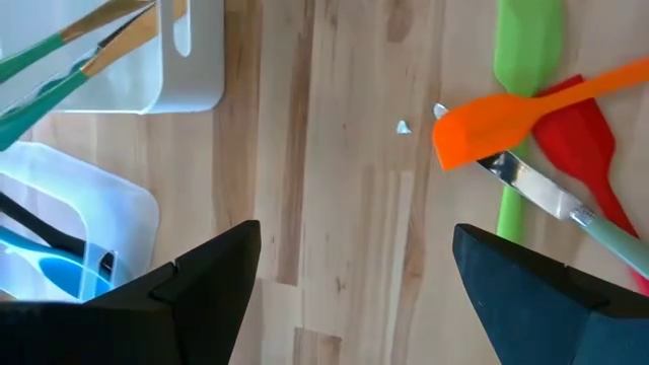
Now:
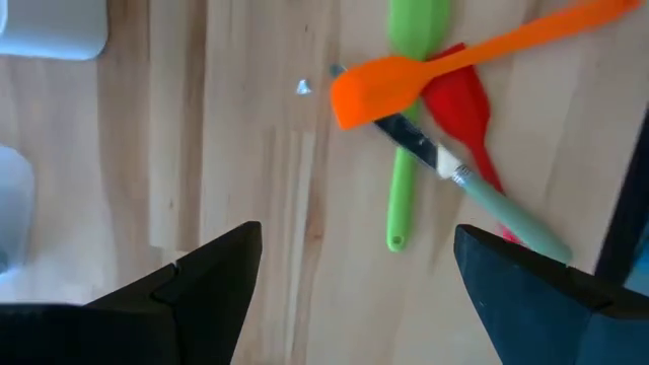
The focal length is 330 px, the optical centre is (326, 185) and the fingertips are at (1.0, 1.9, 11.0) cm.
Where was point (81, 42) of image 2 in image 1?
[202, 96]
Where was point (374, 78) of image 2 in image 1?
[478, 117]
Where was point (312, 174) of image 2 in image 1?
[411, 213]
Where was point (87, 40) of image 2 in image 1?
[207, 94]
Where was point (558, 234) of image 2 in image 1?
out of view
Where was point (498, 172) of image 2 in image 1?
[628, 213]
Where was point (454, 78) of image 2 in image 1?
[570, 113]
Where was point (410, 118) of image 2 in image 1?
[518, 156]
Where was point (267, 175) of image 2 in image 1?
[365, 214]
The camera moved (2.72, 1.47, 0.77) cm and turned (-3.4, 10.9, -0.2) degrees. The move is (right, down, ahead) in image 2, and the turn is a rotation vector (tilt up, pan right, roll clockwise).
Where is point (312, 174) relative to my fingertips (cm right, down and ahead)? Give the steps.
Same point in image 1: (411, 213)
Lens distortion: small
Without the rotation = (411, 213) rotated by (3.4, -10.9, 0.2) degrees = (346, 193)
Shift in x = 346 - 312 = 34 px
Pixels from centre = 346 - 326 = 20 px
Depth = (focal length × move right - pixels from centre × move ahead) / shift = (330 × 2.72 - 20 × 0.77) / 34 = (897.6 - 15.4) / 34 = 882.2 / 34 = 25.9 cm
Right of the camera = (x - centre x) × depth / focal length = (312 - 326) × 25.9 / 330 = -1.1 cm
Down from the camera = (y - centre y) × depth / focal length = (174 - 185) × 25.9 / 330 = -0.9 cm
From the fingertips = (right, down, depth) - fingertips = (-1.1, -0.9, 25.9) - (1.0, 1.9, 11.0) = (-2.1, -2.8, 14.9) cm
Between the fingers? no
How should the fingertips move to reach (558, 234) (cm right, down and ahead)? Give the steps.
Same point in image 1: out of view, so can't triangulate
Estimated depth ≈ 24.6 cm
Right of the camera ≈ 17.5 cm
Down from the camera ≈ 3.7 cm
From the fingertips = (right, down, depth) - fingertips = (17.5, 3.7, 24.6) - (1.0, 1.9, 11.0) = (16.5, 1.8, 13.6) cm
Between the fingers? no
